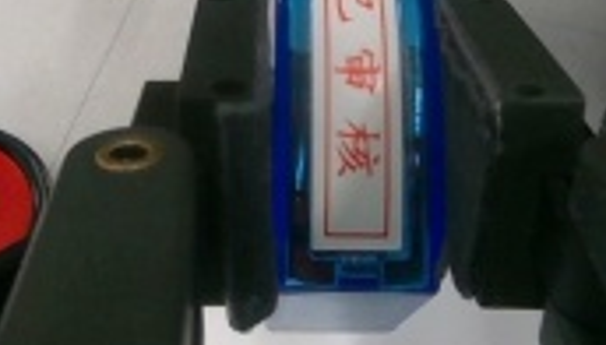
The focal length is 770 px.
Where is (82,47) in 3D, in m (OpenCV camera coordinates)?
(-0.084, -0.048, 0.286)

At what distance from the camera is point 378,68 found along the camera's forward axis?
0.322 ft

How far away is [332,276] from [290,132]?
1.9cm

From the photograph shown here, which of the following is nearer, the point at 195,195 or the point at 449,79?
the point at 195,195

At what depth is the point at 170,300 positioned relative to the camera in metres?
0.062

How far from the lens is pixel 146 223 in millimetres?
70

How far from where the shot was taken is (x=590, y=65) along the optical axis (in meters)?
0.306

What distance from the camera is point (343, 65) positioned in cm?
9.9

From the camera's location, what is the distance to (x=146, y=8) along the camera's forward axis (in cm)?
29.9

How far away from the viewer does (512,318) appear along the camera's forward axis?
0.813 ft

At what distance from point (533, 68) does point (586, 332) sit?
0.030 meters

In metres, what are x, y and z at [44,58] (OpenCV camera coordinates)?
(-0.097, -0.043, 0.282)

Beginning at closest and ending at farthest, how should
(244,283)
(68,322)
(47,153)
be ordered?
(68,322) < (244,283) < (47,153)

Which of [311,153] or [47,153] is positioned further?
[47,153]

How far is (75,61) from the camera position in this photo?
28.3 centimetres

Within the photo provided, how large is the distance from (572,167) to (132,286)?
0.052 m

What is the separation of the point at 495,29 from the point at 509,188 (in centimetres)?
2.4

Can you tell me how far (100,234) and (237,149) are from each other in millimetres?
21

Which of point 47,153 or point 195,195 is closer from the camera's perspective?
point 195,195

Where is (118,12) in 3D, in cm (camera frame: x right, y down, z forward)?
(-7.3, -6.3, 29.6)

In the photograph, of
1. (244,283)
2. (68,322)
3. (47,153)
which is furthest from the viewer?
(47,153)

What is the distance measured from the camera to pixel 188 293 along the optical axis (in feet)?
0.209
